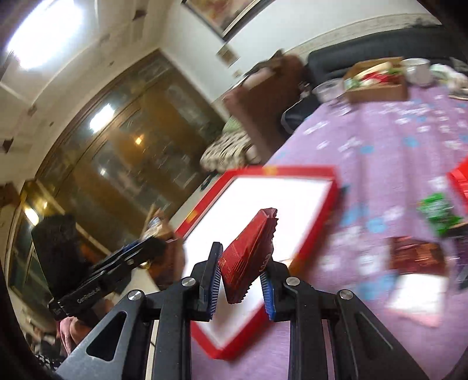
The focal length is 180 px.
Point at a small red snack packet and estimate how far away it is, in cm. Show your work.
Pixel: (248, 254)
Endpoints: (232, 242), (266, 266)
Size in pixels = √((266 − 232)² + (266 − 242)²) = 42 px
True size ≈ 2.2 cm
Distance from the camera = focal length × true size ÷ size in pixels = 180 × 2.2 ÷ 42 = 9.4 cm
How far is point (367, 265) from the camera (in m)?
0.130
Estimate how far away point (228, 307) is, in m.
0.192
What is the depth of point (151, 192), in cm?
276.6
